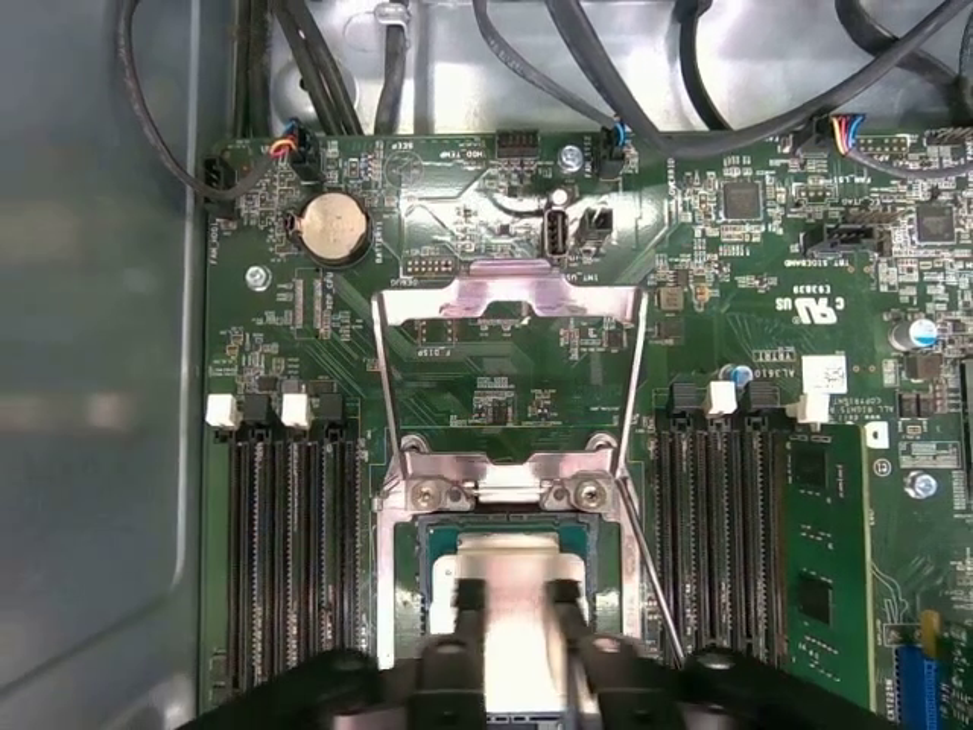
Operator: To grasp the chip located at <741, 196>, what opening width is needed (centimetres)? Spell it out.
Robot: One centimetre.
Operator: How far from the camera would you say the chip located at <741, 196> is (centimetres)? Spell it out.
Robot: Eighteen centimetres.
